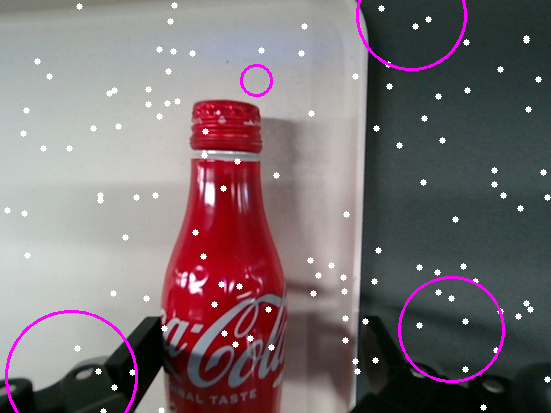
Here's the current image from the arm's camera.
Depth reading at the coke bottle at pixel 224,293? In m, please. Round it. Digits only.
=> 0.12
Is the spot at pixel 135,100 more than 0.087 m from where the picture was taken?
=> yes
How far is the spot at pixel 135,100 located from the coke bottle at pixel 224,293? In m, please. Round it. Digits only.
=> 0.12
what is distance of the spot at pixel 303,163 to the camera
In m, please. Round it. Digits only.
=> 0.17
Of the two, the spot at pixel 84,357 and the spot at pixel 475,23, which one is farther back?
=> spot at pixel 84,357
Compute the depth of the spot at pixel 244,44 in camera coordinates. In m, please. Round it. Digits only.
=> 0.17
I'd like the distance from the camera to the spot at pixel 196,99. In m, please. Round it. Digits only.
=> 0.18
